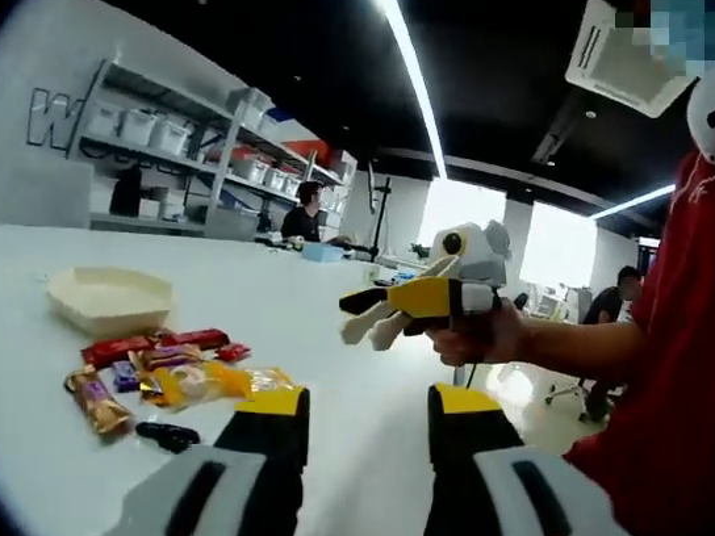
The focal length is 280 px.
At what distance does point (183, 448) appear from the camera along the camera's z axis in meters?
0.129

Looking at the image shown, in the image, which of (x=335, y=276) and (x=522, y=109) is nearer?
(x=335, y=276)

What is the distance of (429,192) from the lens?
18.884 ft

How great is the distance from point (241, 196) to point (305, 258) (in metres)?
2.179

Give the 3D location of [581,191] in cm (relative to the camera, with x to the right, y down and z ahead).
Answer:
(414.7, -142.7, 374.1)

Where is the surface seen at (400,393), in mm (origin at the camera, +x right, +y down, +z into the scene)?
(50, 150, 304)

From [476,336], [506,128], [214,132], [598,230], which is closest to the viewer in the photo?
[476,336]

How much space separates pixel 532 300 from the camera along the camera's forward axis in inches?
173.31

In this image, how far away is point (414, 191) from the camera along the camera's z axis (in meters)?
5.861

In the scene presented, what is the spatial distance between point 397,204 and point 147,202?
4.940 meters

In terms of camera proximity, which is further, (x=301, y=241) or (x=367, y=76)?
(x=367, y=76)

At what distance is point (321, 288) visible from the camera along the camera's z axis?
31.94 inches

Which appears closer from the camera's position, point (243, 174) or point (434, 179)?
point (243, 174)

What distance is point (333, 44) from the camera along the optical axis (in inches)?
86.91

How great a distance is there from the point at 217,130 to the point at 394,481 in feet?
10.939

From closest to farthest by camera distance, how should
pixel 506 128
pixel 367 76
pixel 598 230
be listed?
pixel 367 76, pixel 506 128, pixel 598 230

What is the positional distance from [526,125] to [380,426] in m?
4.123

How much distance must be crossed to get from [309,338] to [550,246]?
5728 mm

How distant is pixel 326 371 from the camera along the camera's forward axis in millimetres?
324

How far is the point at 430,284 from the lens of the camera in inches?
6.78

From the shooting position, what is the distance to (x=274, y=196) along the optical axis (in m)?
3.524

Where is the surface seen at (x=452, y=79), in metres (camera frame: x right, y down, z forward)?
(1.090, -2.190, 2.530)

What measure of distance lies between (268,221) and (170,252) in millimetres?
2853
